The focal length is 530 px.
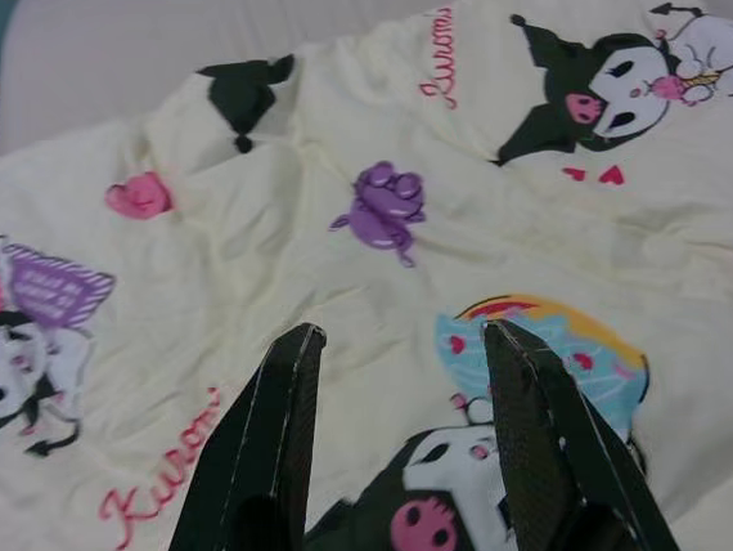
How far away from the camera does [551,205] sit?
18.99 inches

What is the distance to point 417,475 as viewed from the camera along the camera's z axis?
14.24 inches

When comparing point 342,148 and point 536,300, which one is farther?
point 342,148

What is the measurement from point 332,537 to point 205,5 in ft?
2.84

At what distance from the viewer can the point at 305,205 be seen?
53.2cm

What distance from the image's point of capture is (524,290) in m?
0.44

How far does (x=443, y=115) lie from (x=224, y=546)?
553 mm

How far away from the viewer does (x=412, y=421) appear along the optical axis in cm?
39.8

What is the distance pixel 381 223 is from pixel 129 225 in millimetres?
262

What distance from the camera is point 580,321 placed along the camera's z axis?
0.42 metres

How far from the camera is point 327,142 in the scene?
0.56 metres

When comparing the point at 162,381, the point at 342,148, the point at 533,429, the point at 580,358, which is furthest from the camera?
the point at 342,148

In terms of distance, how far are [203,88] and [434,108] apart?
0.829 ft

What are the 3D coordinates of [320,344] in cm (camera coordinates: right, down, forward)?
(-0.9, 1.4, 10.6)

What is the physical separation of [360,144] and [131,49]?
532mm

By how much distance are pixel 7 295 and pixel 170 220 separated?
0.17m

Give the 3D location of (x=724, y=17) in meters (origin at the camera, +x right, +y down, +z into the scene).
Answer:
(0.377, -0.272, 0.557)

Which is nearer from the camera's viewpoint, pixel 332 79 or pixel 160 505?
pixel 160 505

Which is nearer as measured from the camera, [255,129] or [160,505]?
[160,505]

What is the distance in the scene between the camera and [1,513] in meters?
0.42

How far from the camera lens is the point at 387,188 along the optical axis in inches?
20.72

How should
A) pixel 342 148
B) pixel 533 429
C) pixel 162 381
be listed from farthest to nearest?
1. pixel 342 148
2. pixel 162 381
3. pixel 533 429

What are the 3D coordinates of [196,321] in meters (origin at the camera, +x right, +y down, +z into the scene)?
(-0.156, 0.043, 0.484)
